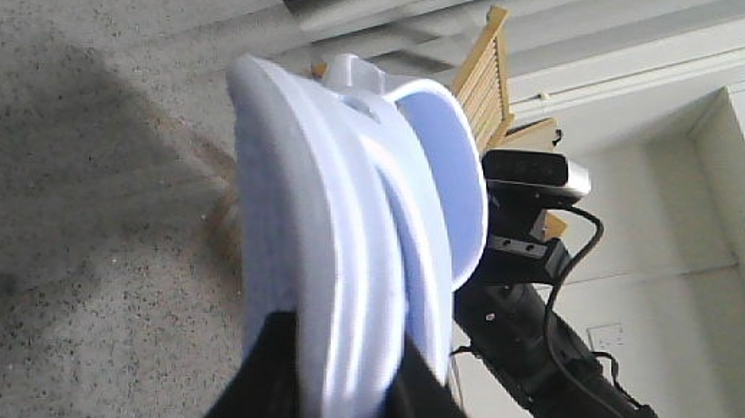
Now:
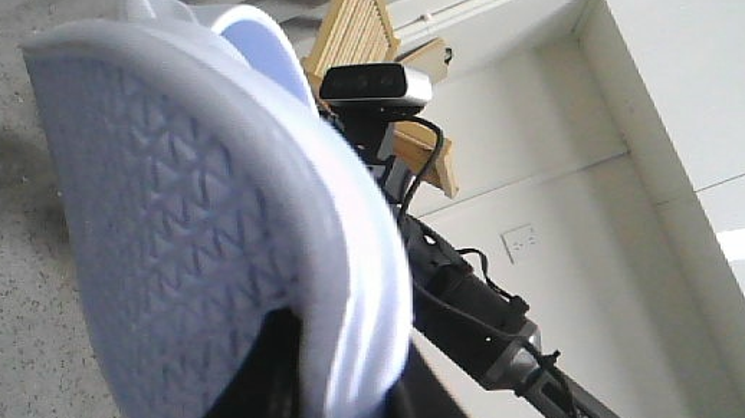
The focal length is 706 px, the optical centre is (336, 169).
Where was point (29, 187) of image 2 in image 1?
[181, 206]
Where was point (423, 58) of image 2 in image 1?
[531, 136]
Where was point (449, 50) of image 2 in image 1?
[559, 132]
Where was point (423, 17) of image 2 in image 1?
[540, 96]
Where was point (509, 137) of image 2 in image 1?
[608, 229]
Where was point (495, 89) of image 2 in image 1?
[599, 178]
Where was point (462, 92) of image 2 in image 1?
hidden
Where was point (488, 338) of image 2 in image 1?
out of view
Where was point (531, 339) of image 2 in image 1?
out of view
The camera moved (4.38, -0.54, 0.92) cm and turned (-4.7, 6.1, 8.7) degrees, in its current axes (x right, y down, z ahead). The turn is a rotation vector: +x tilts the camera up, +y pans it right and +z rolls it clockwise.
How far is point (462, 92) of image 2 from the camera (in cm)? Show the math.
Same point in image 1: hidden, so can't triangulate
Depth ~ 190.2 cm
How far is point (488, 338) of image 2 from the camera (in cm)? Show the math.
Same point in image 1: out of view, so can't triangulate
Depth ~ 46.1 cm
